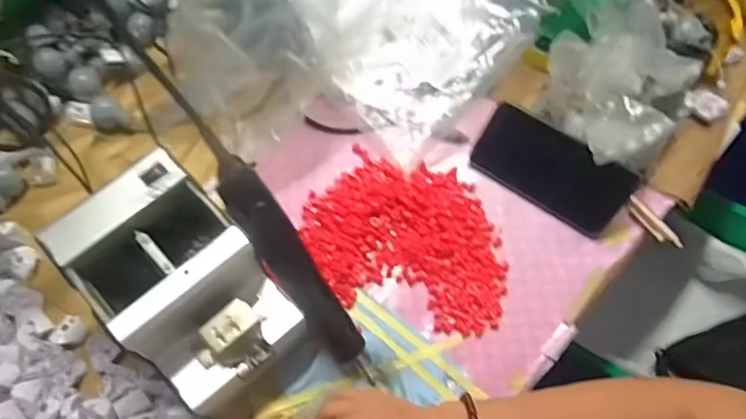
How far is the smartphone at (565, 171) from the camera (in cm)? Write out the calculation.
Opposite edges: (483, 129), (620, 211)
True size across the view ≈ 16.6 cm
Apparent size = sqrt((620 - 483)^2 + (211 - 129)^2) = 160 px
Focal length ≈ 510 px
Distance from the camera = focal length * true size / apparent size = 510 * 16.6 / 160 = 52.9 cm
